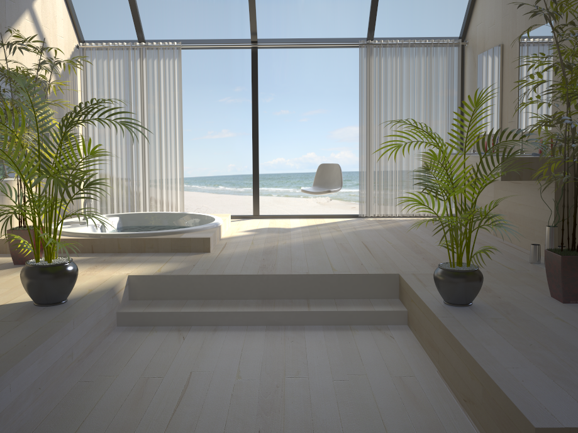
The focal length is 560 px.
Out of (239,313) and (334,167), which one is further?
(334,167)

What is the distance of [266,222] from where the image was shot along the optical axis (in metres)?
6.40

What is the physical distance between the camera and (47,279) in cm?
298

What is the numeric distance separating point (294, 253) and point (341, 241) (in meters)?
0.74

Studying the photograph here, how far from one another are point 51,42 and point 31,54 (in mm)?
503

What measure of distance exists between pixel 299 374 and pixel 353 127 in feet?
47.2

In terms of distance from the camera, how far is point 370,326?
353 cm

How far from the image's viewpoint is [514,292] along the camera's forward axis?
330 centimetres

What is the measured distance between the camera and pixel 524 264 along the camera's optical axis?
4078 mm

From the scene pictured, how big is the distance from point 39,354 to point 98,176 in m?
4.47

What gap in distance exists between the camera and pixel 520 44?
16.3 feet

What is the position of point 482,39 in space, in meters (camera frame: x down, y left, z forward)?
(-1.91, -2.08, 5.91)

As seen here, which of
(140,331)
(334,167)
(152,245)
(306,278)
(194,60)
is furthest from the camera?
(194,60)

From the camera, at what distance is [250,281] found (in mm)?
3794

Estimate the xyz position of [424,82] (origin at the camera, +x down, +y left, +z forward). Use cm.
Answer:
(-157, -158, 646)

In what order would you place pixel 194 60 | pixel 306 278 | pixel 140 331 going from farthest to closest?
pixel 194 60 → pixel 306 278 → pixel 140 331

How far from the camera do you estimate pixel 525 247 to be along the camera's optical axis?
15.3 feet

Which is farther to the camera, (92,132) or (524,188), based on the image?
(92,132)

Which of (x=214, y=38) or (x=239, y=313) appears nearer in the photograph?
(x=239, y=313)

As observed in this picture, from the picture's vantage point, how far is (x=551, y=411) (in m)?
1.84

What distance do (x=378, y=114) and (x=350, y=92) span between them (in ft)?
33.9

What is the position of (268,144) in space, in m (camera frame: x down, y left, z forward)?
(-2.20, 0.63, 16.84)

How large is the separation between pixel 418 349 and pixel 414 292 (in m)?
0.34
